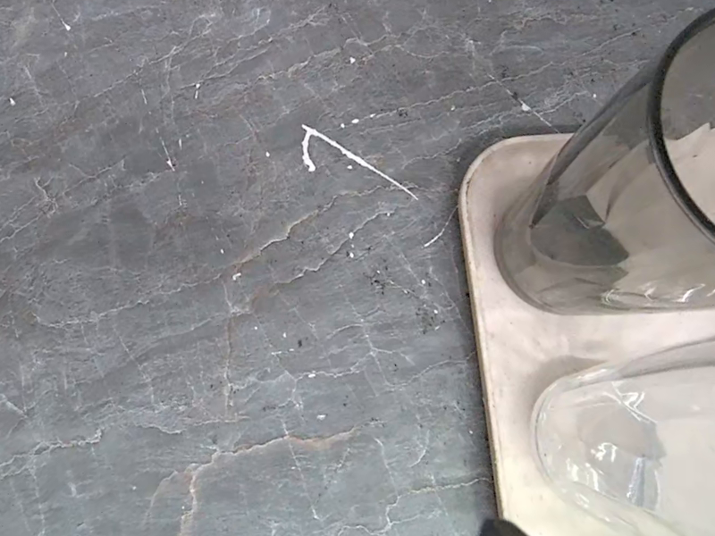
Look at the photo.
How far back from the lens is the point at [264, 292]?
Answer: 31.0cm
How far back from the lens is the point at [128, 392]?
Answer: 28.7cm
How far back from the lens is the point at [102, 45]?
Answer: 31.7cm
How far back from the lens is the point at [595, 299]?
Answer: 27.9cm
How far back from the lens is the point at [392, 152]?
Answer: 33.8cm
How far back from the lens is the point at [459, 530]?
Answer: 30.9cm
